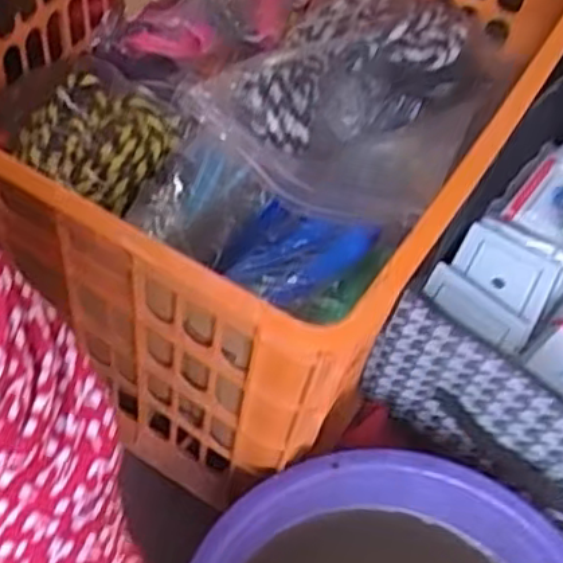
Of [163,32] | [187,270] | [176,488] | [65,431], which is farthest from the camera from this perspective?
[163,32]

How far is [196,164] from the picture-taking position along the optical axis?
661 millimetres

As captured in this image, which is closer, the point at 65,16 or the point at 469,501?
the point at 469,501

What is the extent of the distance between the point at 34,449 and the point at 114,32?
2.024 feet

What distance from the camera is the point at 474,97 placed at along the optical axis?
694 mm

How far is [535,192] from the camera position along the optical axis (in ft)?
2.692

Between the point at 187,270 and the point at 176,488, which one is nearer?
the point at 187,270

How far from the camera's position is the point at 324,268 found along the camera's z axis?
0.630 metres

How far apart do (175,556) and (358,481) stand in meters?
0.176

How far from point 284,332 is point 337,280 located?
180mm

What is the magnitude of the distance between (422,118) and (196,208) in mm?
194

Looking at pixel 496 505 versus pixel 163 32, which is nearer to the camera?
pixel 496 505

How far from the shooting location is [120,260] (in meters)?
0.506

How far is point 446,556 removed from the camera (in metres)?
0.636

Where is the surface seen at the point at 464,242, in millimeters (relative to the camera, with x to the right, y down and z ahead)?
(153, -32, 752)

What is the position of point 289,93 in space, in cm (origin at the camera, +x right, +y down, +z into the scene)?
(0.5, -14.4, 67.7)

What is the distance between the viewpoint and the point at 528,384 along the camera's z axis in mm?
598

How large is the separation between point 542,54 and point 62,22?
40.5cm

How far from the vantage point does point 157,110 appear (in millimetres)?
710

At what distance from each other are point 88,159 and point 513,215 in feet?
1.271

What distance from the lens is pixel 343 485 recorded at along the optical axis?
627 millimetres

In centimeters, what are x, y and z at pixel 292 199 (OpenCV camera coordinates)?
(0.7, -6.2, 66.0)

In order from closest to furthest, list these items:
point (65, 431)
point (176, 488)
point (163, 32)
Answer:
point (65, 431)
point (176, 488)
point (163, 32)
